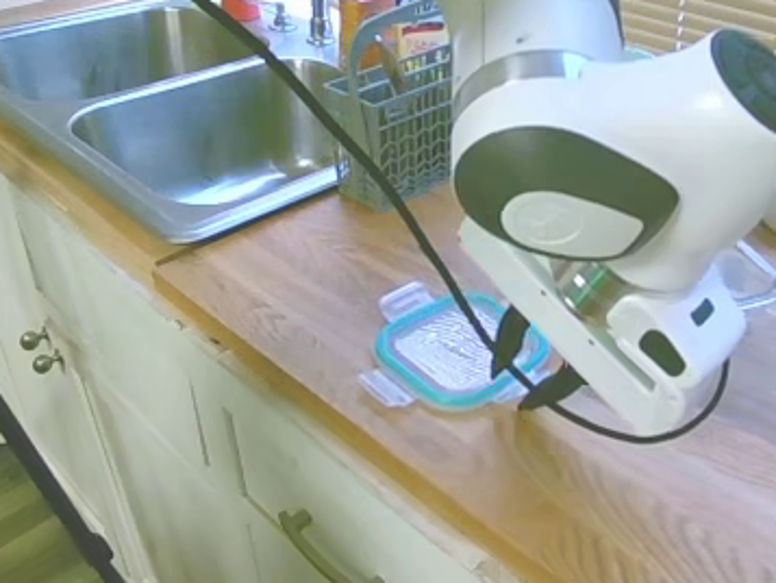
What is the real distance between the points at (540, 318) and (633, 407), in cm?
8.4
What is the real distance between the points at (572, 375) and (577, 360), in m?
0.03
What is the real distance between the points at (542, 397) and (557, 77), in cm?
29.8
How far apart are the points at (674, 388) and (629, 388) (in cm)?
4.5
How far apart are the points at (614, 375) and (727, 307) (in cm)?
8.6
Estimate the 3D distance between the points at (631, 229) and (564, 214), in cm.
3.6
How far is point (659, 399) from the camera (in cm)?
52.5
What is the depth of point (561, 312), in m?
0.56
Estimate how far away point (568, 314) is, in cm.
55.1
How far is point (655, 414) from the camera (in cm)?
53.4
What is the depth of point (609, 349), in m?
0.54
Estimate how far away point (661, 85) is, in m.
0.39
